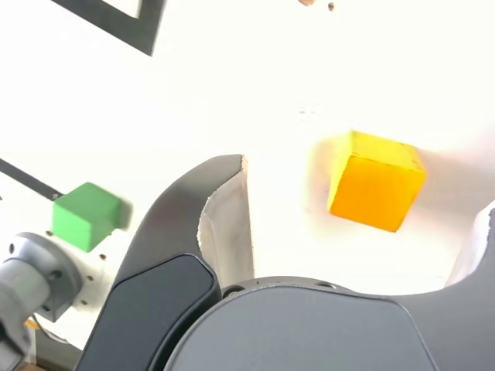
<question>Please work out how wide the green cube at (87,214) is.
[1] 11.5 cm [2] 5.6 cm [3] 23.5 cm</question>
<answer>2</answer>
<question>Find the distance between the black strip at (43,189) and the yellow cube at (379,173).
[1] 15.3 cm [2] 7.4 cm [3] 31.4 cm [4] 3.6 cm</question>
<answer>3</answer>
